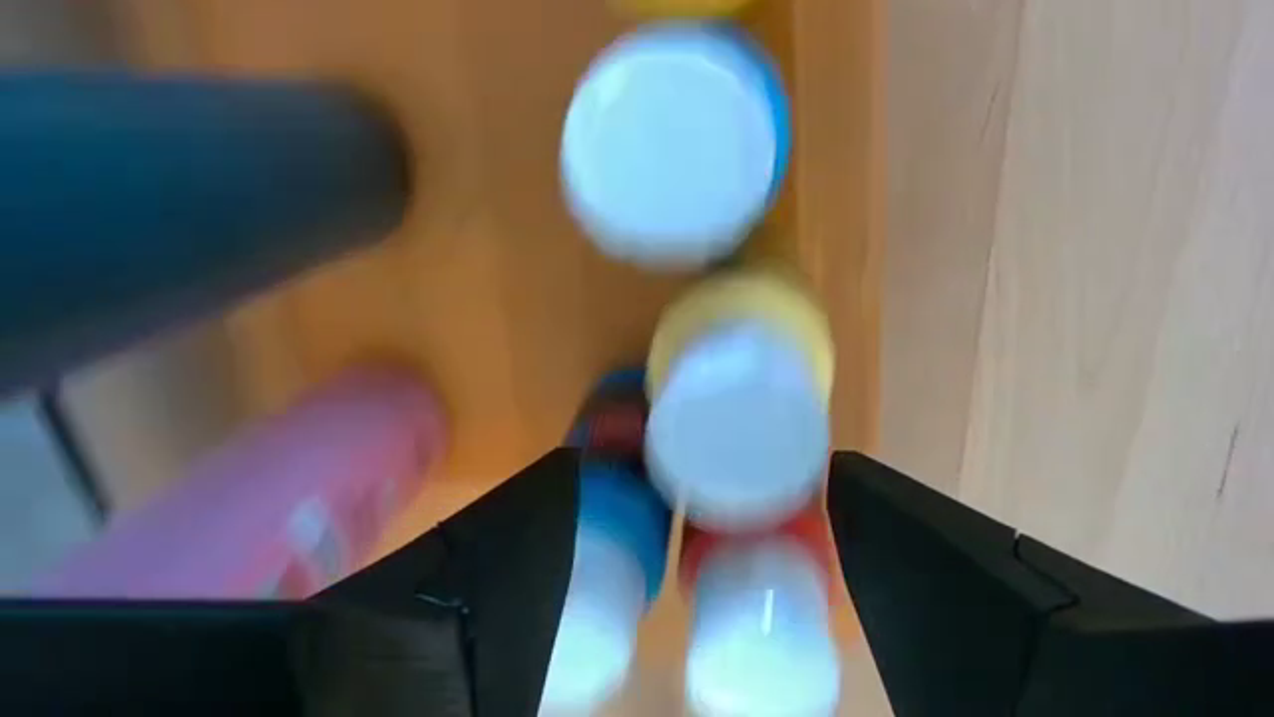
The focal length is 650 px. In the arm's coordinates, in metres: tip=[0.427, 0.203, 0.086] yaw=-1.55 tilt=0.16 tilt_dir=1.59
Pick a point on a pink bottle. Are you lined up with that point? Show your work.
Pink bottle: at (275, 514)
Going straight down, the gripper lands at: (702, 477)
Error right in the picture ≈ -0.099 m
Error up in the picture ≈ -0.028 m
Picture right, in the arm's axes = (cos(yaw), sin(yaw)) = (cos(-1.55), sin(-1.55)) = (0.021, -1.000)
Picture up, in the arm's axes = (-sin(yaw), cos(yaw)) = (1.000, 0.021)
Move = error right × picture right + error up × picture up = -0.099 × (0.021, -1.000) + (-0.028) × (1.000, 0.021) = (-0.030, 0.098) m
Goal = tip + move = (0.427, 0.203) + (-0.030, 0.098) = (0.397, 0.301) m
Length of the move = √((-0.030)² + 0.098²) = 0.102 m
Lined up (within 0.02 m)? 0.102 ≥ 0.02, so no
